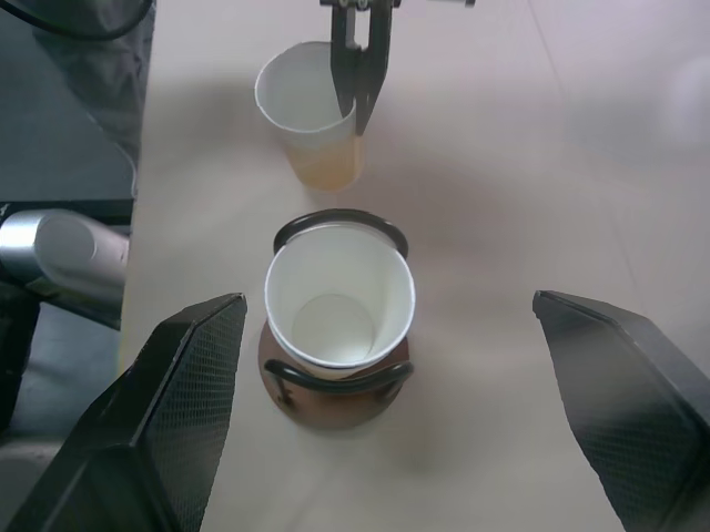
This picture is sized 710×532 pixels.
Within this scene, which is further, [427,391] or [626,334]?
[427,391]

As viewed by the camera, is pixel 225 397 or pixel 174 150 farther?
pixel 174 150

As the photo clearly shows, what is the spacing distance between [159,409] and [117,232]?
511 millimetres

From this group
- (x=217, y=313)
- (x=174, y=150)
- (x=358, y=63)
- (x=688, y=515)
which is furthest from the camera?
(x=174, y=150)

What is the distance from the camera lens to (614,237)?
1.223 ft

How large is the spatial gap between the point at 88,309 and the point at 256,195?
0.923 ft

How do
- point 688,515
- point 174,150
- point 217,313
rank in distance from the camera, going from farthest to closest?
point 174,150
point 217,313
point 688,515

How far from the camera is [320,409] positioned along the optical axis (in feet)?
0.953

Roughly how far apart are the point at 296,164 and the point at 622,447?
11.53 inches

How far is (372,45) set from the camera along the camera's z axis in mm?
254

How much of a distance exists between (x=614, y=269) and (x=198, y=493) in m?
0.379

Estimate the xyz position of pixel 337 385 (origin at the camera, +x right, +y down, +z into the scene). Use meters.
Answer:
(-0.007, 0.065, 0.241)

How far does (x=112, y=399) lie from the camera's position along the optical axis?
6.1cm

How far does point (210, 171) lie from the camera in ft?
1.177

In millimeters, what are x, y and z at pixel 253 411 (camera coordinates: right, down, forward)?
(-65, 96, 291)

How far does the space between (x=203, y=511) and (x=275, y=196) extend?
0.301 metres

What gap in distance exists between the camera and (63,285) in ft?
1.460

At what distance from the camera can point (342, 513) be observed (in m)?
0.274

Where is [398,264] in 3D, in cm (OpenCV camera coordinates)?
(2.5, -0.2, 23.1)

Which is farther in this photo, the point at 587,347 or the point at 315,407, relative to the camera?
the point at 315,407

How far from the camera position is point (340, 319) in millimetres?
318

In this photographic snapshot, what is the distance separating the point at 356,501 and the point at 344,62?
272mm

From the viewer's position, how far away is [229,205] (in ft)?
1.145
